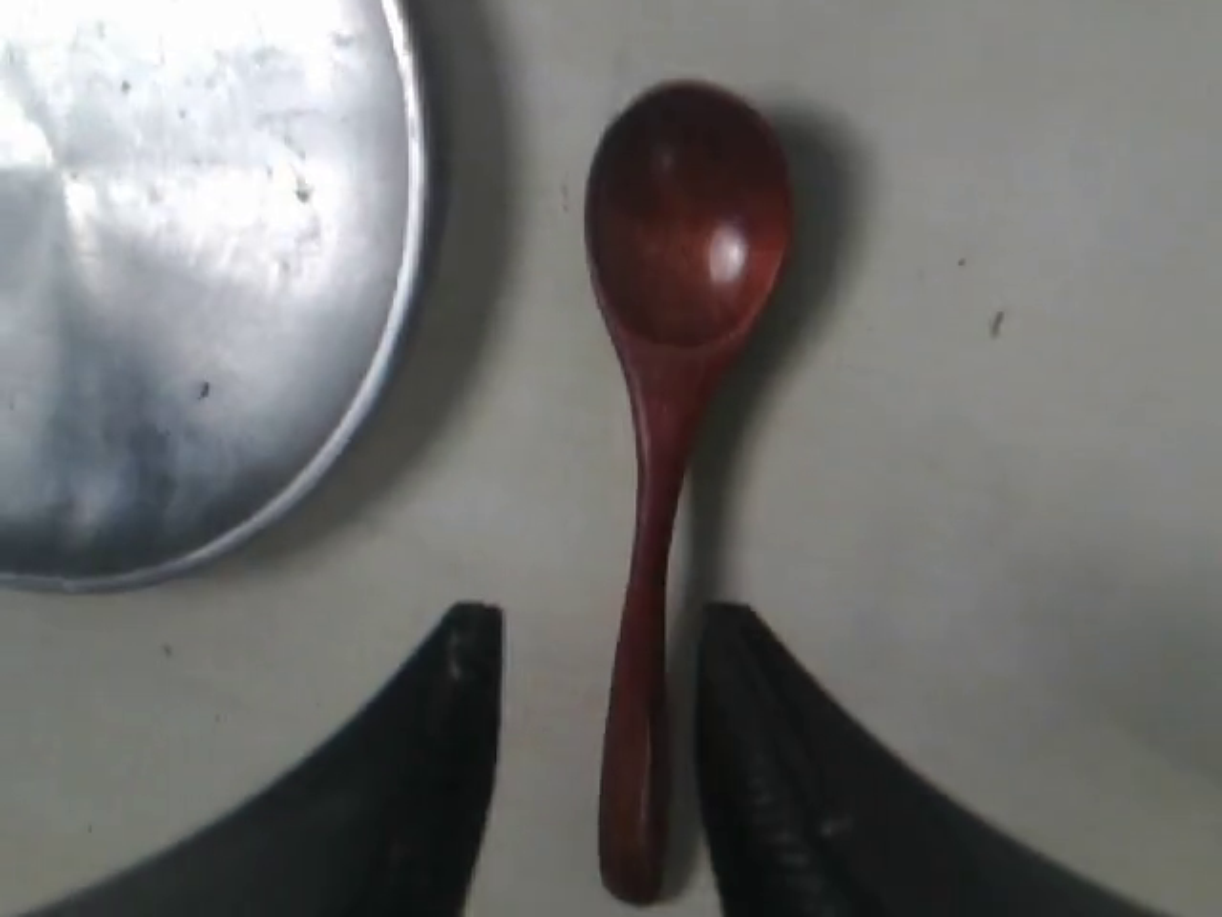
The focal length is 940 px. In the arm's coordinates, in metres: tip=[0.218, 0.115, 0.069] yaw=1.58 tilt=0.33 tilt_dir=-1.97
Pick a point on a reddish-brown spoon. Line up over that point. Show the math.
Reddish-brown spoon: pixel (690, 214)
Going straight down, the gripper lands at: (713, 493)
Error right in the image: about -0.006 m
Error up in the image: about 0.056 m
Image right, in the arm's axes = (cos(yaw), sin(yaw)) = (cos(1.58), sin(1.58)) = (-0.009, 1.000)
Image up, in the arm's axes = (-sin(yaw), cos(yaw)) = (-1.000, -0.009)
Move = error right * image right + error up * image up = -0.006 * (-0.009, 1.000) + 0.056 * (-1.000, -0.009) = (-0.056, -0.007) m
Goal = tip + move = (0.218, 0.115) + (-0.056, -0.007) = (0.162, 0.108) m
Length of the move = sqrt((-0.056)^2 + (-0.007)^2) = 0.056 m
Lined up already (within 0.02 m)? 0.056 >= 0.02, so no
